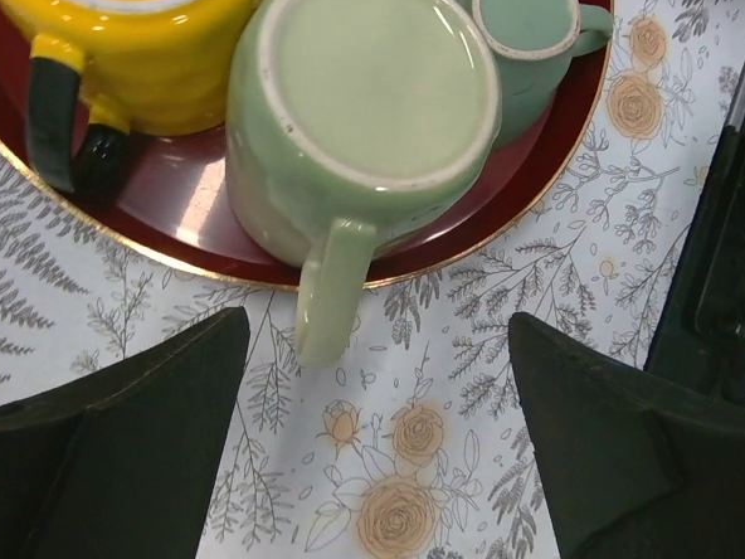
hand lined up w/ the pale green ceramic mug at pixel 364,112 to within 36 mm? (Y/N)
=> N
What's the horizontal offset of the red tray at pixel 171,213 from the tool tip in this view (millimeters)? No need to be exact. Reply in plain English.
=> About 88 mm left.
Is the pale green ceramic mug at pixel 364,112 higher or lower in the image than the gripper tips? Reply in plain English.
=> The pale green ceramic mug at pixel 364,112 is higher in the image.
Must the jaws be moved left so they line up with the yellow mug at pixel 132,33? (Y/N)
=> Y
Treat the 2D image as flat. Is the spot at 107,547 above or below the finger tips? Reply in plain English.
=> In the 2D image, the spot at 107,547 is below the finger tips.
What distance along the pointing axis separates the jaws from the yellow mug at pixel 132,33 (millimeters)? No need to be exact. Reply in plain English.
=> 49 mm more.
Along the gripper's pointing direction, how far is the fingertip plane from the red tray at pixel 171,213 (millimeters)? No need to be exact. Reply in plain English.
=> About 67 mm, forward only.
